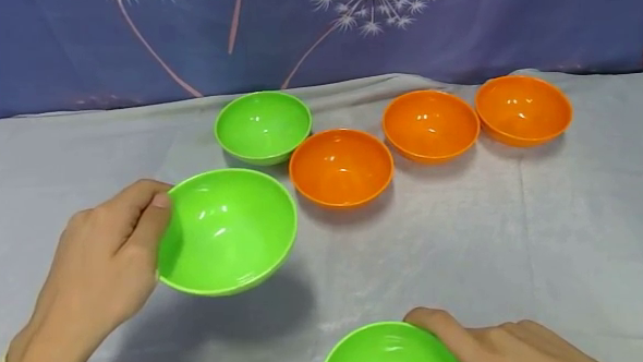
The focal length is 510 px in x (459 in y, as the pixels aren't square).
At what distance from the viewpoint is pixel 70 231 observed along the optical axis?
1.185 ft

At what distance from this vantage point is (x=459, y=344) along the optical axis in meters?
0.367

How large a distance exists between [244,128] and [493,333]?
0.374m

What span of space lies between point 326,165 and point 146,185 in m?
0.235

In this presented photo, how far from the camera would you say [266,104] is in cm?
61.0

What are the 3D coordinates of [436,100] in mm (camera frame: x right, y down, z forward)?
(141, -108, 605)

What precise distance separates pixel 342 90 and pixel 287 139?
11.3 centimetres

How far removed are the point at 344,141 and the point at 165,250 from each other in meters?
0.248

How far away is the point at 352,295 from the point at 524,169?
0.880 ft

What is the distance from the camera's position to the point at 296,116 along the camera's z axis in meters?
0.624

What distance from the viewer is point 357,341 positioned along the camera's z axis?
1.327 ft

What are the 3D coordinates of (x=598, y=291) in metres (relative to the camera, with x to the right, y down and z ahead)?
(0.281, 0.124, 0.508)

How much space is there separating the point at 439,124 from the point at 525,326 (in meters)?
0.292

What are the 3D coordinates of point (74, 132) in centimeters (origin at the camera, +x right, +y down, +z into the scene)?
(-31.8, -7.0, 67.1)

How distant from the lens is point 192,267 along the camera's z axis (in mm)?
422

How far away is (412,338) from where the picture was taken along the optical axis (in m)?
0.408

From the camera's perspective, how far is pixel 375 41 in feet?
2.042

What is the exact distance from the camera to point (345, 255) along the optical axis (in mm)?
551
